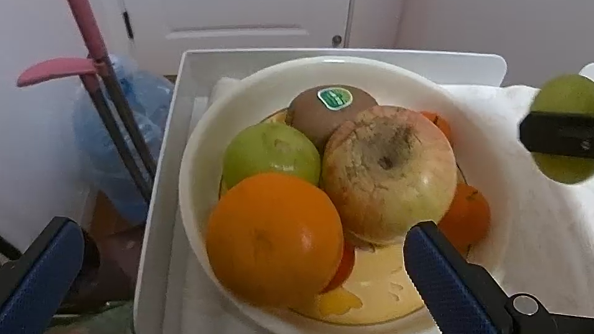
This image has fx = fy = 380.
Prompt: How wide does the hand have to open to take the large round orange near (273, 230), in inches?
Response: It measures about 2.2 inches.

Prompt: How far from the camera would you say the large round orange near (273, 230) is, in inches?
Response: Approximately 5.5 inches.

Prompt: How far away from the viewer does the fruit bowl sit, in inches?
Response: Close to 10.2 inches.

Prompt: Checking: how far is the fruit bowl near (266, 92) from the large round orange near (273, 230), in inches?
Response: Straight line: 5.2 inches.

